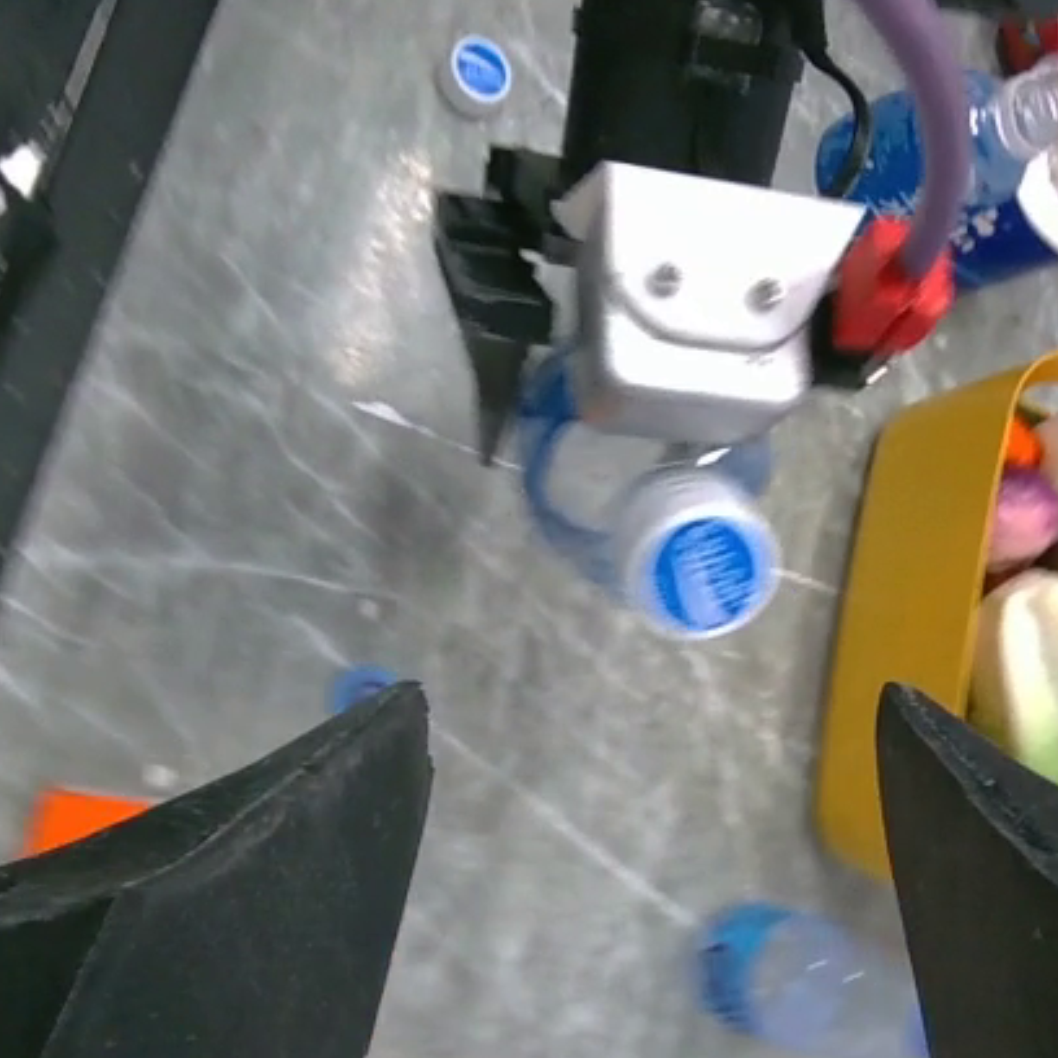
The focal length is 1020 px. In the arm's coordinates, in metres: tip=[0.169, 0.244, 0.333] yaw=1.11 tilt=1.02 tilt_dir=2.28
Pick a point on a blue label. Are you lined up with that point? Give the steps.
Blue label: at (709, 574)
Where the gripper would land if lowered vertically: (265, 647)
Offset right in the picture: about 0.036 m
Offset up in the picture: about 0.021 m
Picture right, in the arm's axes = (cos(yaw), sin(yaw)) = (cos(1.11), sin(1.11)) = (0.445, 0.896)
Picture up, in the arm's axes = (-sin(yaw), cos(yaw)) = (-0.896, 0.445)
Move = offset right * picture right + offset up * picture up = 0.036 * (0.445, 0.896) + 0.021 * (-0.896, 0.445) = (-0.003, 0.042) m
New position = tip + move = (0.169, 0.244) + (-0.003, 0.042) = (0.166, 0.286) m
Distance to move = sqrt((-0.003)^2 + 0.042^2) = 0.042 m
Lined up (within 0.02 m)? 0.042 >= 0.02, so no
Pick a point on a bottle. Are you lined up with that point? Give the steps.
Bottle: at (784, 976)
Where the gripper would land if lowered vertically: (265, 647)
Offset right in the picture: about 0.215 m
Offset up in the picture: about -0.154 m
Picture right, in the arm's axes = (cos(yaw), sin(yaw)) = (cos(1.11), sin(1.11)) = (0.445, 0.896)
Picture up, in the arm's axes = (-sin(yaw), cos(yaw)) = (-0.896, 0.445)
Move = offset right * picture right + offset up * picture up = 0.215 * (0.445, 0.896) + (-0.154) * (-0.896, 0.445) = (0.234, 0.124) m
New position = tip + move = (0.169, 0.244) + (0.234, 0.124) = (0.403, 0.368) m
Distance to move = sqrt(0.234^2 + 0.124^2) = 0.265 m
Lined up (within 0.02 m)? 0.265 >= 0.02, so no
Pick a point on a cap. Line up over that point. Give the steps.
Cap: at (473, 76)
Where the gripper would land if lowered vertically: (265, 647)
Offset right in the picture: about 0.085 m
Offset up in the picture: about 0.263 m
Picture right, in the arm's axes = (cos(yaw), sin(yaw)) = (cos(1.11), sin(1.11)) = (0.445, 0.896)
Picture up, in the arm's axes = (-sin(yaw), cos(yaw)) = (-0.896, 0.445)
Move = offset right * picture right + offset up * picture up = 0.085 * (0.445, 0.896) + 0.263 * (-0.896, 0.445) = (-0.198, 0.193) m
New position = tip + move = (0.169, 0.244) + (-0.198, 0.193) = (-0.029, 0.437) m
Distance to move = sqrt((-0.198)^2 + 0.193^2) = 0.277 m
Lined up to begin with (within 0.02 m)? 0.277 >= 0.02, so no
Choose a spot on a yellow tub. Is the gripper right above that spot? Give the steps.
Yellow tub: at (911, 600)
Where the gripper would land if lowered vertically: (265, 647)
Offset right in the picture: about 0.306 m
Offset up in the picture: about 0.021 m
Picture right, in the arm's axes = (cos(yaw), sin(yaw)) = (cos(1.11), sin(1.11)) = (0.445, 0.896)
Picture up, in the arm's axes = (-sin(yaw), cos(yaw)) = (-0.896, 0.445)
Move = offset right * picture right + offset up * picture up = 0.306 * (0.445, 0.896) + 0.021 * (-0.896, 0.445) = (0.117, 0.284) m
New position = tip + move = (0.169, 0.244) + (0.117, 0.284) = (0.286, 0.528) m
Distance to move = sqrt(0.117^2 + 0.284^2) = 0.307 m
Lined up (within 0.02 m)? 0.307 >= 0.02, so no
